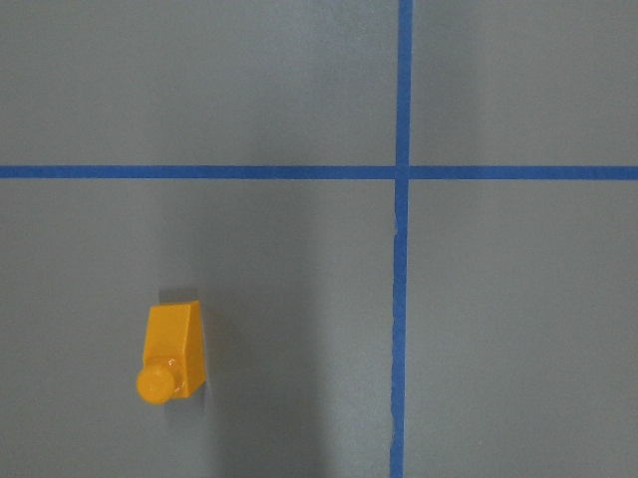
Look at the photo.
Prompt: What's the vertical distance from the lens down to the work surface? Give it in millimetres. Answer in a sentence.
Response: It's 348 mm up.

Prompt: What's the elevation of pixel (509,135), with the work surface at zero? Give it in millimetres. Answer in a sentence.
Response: Its height is 0 mm.

